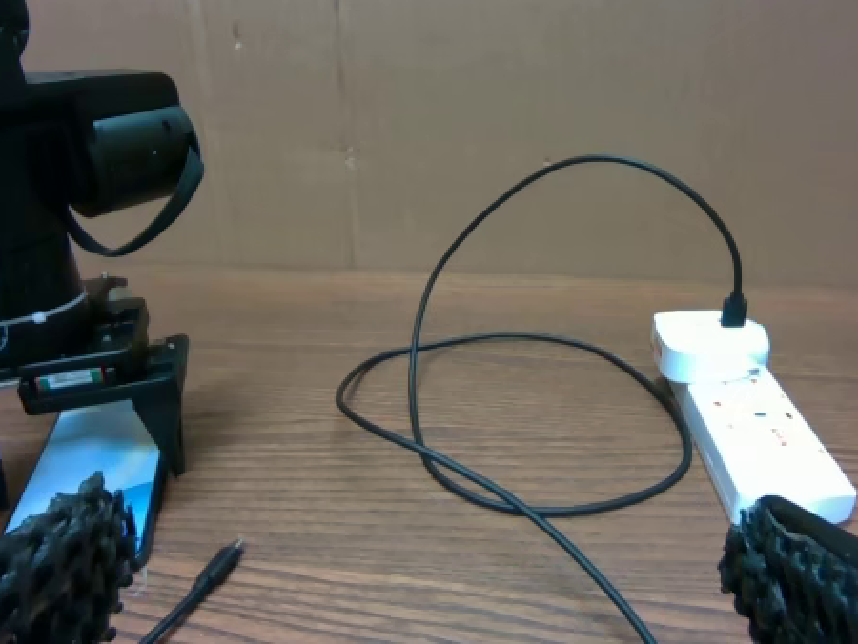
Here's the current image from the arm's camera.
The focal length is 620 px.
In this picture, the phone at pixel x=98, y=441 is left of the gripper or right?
left

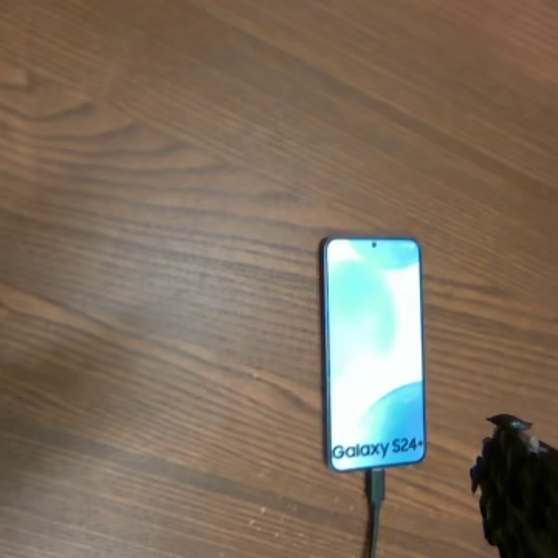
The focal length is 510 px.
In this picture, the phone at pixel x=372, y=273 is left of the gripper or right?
right

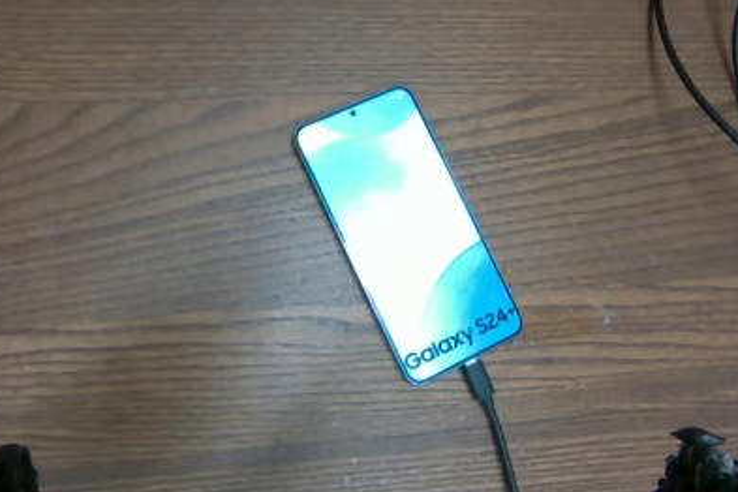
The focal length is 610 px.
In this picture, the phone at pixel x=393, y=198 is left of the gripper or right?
right

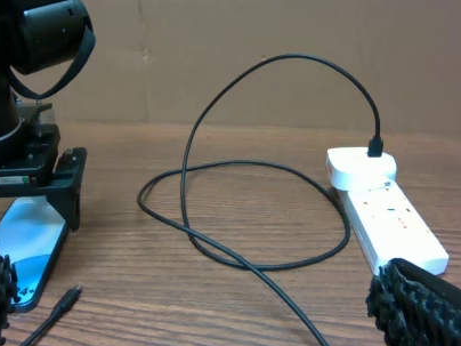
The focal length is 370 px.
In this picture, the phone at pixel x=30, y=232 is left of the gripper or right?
left

